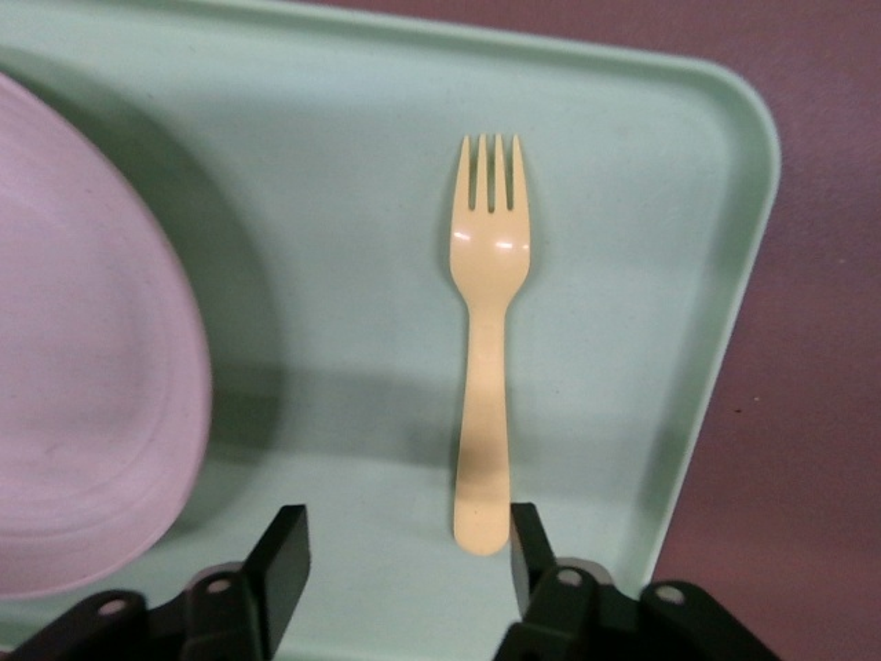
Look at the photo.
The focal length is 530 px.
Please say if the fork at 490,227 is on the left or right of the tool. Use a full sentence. Relative to my fingers, the fork at 490,227 is on my right.
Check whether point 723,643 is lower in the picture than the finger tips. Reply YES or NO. YES.
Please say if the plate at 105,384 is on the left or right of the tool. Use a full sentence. Relative to my fingers, the plate at 105,384 is on my left.
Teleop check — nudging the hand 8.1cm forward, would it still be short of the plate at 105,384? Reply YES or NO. NO.
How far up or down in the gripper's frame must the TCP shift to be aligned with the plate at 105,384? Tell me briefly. You'd move 1.4in up.
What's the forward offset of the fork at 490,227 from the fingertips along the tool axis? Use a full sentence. Depth-wise, along the approach, the fork at 490,227 lies in front of the fingers by 0.6in.
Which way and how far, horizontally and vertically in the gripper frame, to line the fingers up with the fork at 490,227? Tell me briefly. Go 1.0in right and 3.6in up.
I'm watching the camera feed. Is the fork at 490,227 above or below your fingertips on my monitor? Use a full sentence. In the picture, the fork at 490,227 is above the fingertips.
